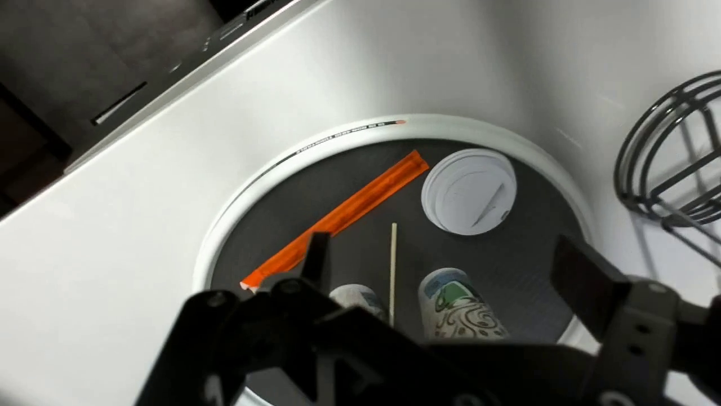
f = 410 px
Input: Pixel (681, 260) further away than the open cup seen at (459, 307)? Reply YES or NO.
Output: YES
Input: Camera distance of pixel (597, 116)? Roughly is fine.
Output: Around 16 inches.
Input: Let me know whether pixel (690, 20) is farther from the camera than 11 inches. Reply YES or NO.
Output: YES
